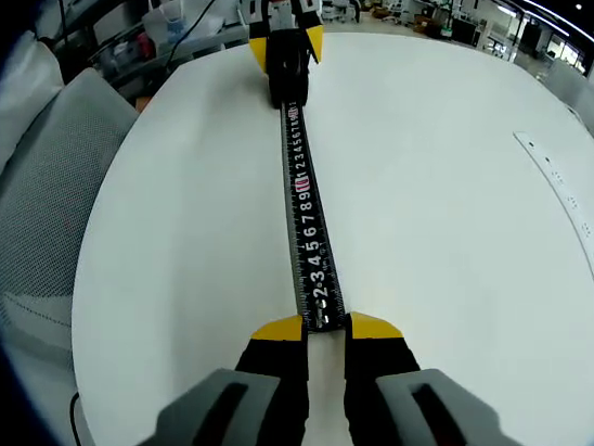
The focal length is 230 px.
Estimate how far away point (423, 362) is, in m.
0.11
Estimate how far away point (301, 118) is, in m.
0.21
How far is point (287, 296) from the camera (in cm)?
13.3
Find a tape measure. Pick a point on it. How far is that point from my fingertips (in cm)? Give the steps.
Where the fingertips would meet: pixel (337, 312), depth ≈ 12.5 cm
Tape measure: pixel (318, 290), depth ≈ 11.8 cm
Ahead = object depth − fingertip depth = 11.8 − 12.5 = -0.7 cm
Right of the fingertips ≈ -1.1 cm
Down from the fingertips ≈ -1.7 cm
Distance = √(ahead² + right² + down²) = √((-0.7)² + (-1.1)² + (-1.7)²) = 2.1 cm
